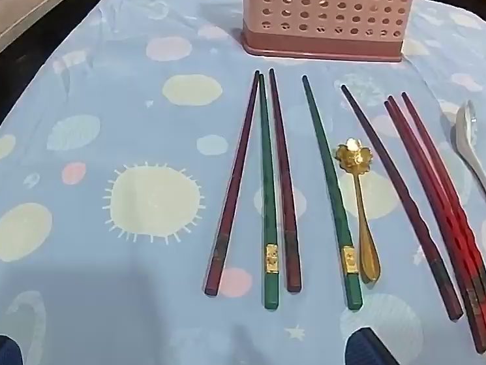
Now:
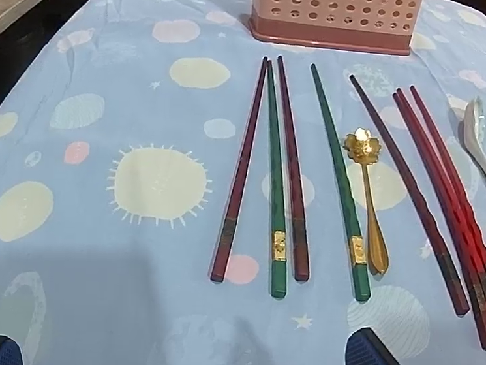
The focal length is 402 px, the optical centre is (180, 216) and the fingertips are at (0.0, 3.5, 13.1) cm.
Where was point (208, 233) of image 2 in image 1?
[201, 249]
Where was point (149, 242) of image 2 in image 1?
[145, 257]
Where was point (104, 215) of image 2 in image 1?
[100, 234]
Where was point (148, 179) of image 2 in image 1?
[143, 198]
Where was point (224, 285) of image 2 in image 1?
[218, 299]
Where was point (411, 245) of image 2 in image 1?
[404, 252]
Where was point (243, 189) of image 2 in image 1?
[236, 203]
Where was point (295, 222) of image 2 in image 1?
[287, 235]
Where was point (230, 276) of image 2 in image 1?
[224, 290]
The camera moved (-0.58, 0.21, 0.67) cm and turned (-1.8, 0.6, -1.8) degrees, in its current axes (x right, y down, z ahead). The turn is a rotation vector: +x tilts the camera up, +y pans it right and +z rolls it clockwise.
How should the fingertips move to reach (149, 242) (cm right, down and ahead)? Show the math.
Match in image 1: (145, 257)
Lens distortion: small
Corrected for the turn = (145, 257) rotated by (1.8, -0.6, 1.8) degrees = (140, 243)
Shift in x = 140 - 149 = -9 px, too small to triangulate
Depth: about 22.6 cm
Right of the camera = (x - centre x) * depth / focal length = (149 - 180) * 22.6 / 402 = -1.7 cm
Down from the camera = (y - centre y) * depth / focal length = (242 - 216) * 22.6 / 402 = 1.5 cm
From the fingertips = (right, down, depth) - fingertips = (-1.7, 1.5, 22.6) - (0.0, 3.5, 13.1) = (-1.7, -2.0, 9.5) cm
Is that point where the fingertips would close? no
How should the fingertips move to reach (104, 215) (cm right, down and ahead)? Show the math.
Match in image 1: (100, 234)
Lens distortion: small
Corrected for the turn = (100, 234) rotated by (1.8, -0.6, 1.8) degrees = (95, 219)
Shift in x = 95 - 104 = -9 px, too small to triangulate
Depth: about 24.0 cm
Right of the camera = (x - centre x) * depth / focal length = (104 - 180) * 24.0 / 402 = -4.5 cm
Down from the camera = (y - centre y) * depth / focal length = (215 - 216) * 24.0 / 402 = -0.1 cm
From the fingertips = (right, down, depth) - fingertips = (-4.5, -0.1, 24.0) - (0.0, 3.5, 13.1) = (-4.5, -3.6, 10.9) cm
Is that point where the fingertips would close? no
